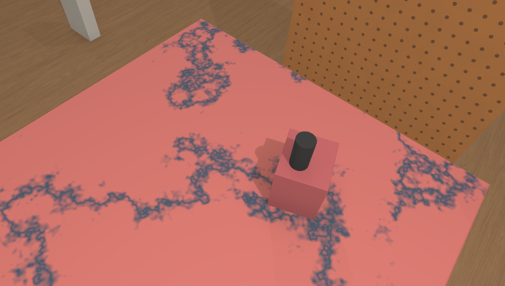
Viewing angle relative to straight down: 37°
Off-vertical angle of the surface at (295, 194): 0°
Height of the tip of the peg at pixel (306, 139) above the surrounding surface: 39 millimeters
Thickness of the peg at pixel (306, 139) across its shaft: 21 millimeters
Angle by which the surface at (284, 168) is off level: 0°
